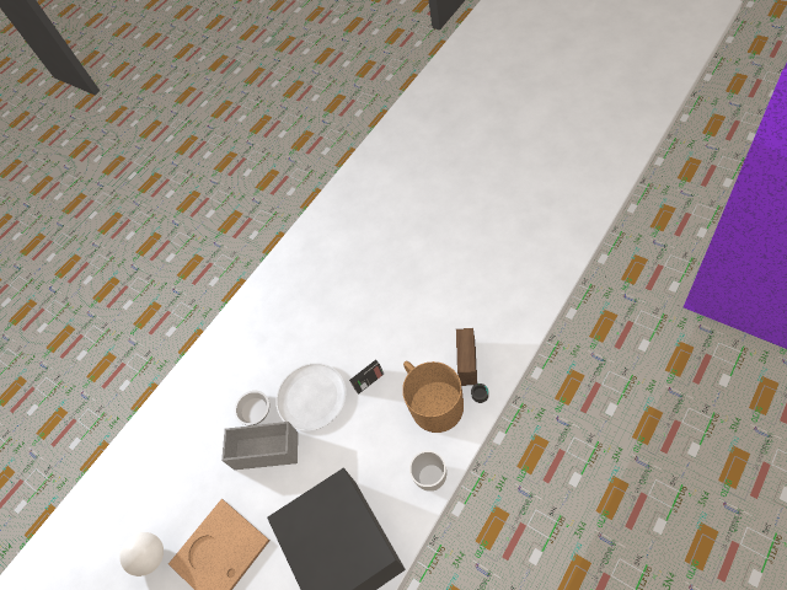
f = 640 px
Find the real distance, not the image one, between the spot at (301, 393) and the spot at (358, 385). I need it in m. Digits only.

0.116

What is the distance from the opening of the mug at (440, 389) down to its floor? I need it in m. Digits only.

0.077

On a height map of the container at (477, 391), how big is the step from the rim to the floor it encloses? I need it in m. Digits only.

0.014

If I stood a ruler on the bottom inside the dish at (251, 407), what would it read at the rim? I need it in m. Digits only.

0.014

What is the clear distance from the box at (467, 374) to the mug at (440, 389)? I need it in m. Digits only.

0.008

